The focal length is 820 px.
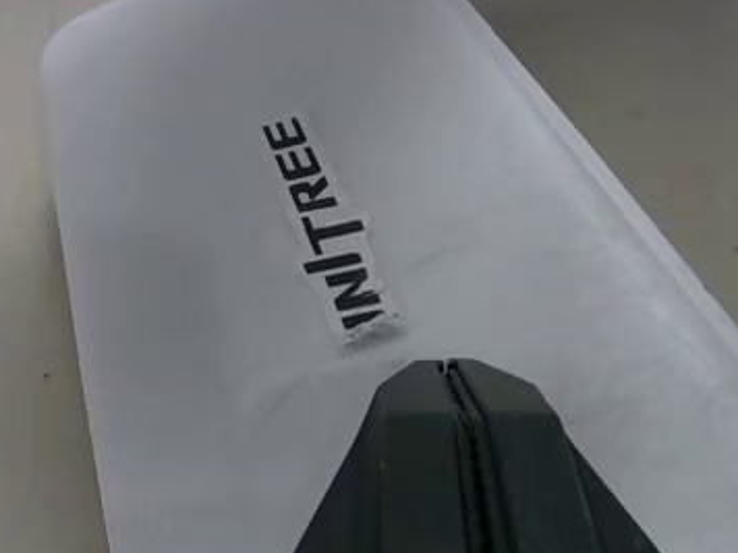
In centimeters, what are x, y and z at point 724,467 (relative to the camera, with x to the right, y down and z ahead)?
(3.9, 2.1, 8.8)

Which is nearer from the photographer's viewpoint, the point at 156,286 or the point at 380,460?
the point at 380,460

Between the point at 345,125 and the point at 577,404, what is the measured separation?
2.45 inches

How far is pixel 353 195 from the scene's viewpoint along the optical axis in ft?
0.414

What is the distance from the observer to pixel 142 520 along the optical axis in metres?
0.108

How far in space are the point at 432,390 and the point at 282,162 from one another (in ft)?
0.204

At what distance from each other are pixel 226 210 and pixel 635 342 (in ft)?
0.219

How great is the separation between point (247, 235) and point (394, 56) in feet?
0.132

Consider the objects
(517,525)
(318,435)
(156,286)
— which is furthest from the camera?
(156,286)

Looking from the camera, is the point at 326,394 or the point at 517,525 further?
the point at 326,394

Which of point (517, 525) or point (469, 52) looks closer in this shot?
point (517, 525)

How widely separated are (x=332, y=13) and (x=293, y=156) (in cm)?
3.3

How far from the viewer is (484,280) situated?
110 millimetres

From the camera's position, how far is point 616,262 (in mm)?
106

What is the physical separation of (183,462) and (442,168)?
5.7cm

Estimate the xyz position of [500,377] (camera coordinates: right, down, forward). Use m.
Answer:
(0.015, 0.011, 0.091)

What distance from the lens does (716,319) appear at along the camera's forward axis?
10.0cm

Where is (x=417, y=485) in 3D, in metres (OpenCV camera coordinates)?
(0.004, 0.017, 0.066)

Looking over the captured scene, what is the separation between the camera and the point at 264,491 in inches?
3.96

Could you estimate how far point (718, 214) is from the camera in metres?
0.138

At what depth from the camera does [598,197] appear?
0.114m

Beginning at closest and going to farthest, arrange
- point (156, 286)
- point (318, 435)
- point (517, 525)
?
point (517, 525) < point (318, 435) < point (156, 286)

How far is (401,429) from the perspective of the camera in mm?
73
